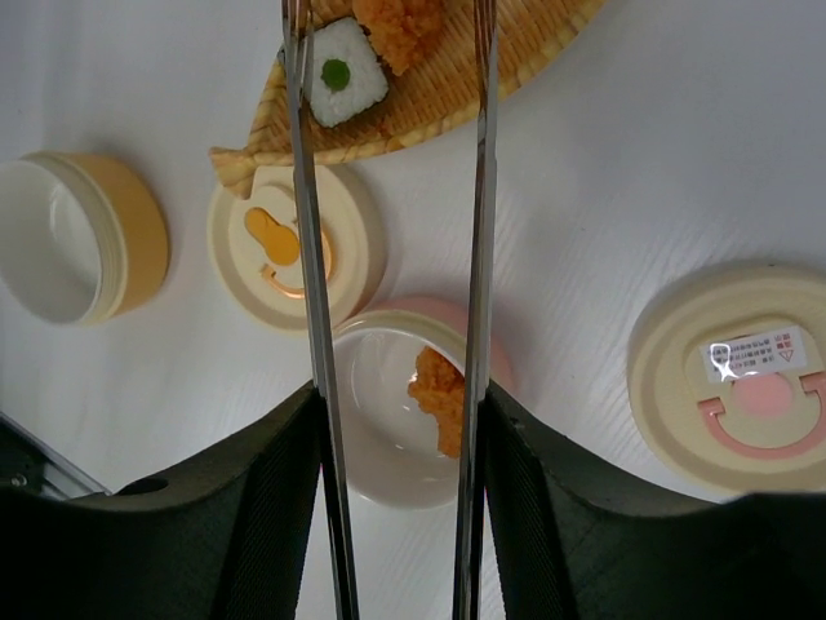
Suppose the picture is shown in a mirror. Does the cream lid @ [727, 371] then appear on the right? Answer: No.
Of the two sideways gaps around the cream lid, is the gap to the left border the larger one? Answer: Yes.
